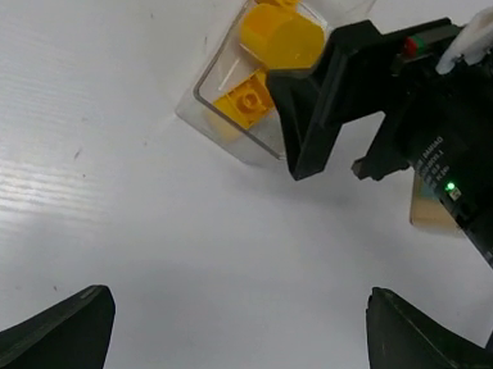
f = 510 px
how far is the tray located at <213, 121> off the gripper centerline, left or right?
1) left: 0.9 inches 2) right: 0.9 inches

1

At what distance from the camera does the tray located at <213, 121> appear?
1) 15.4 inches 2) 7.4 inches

1

